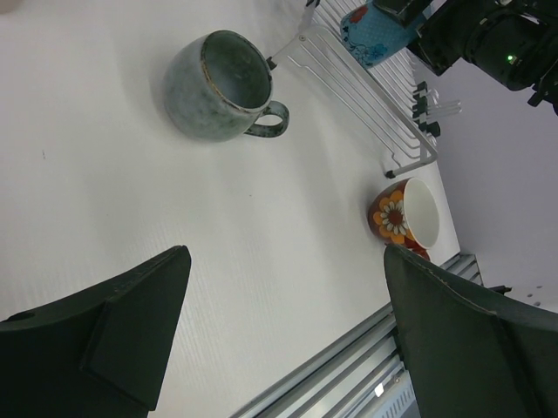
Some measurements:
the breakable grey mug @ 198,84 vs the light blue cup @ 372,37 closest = breakable grey mug
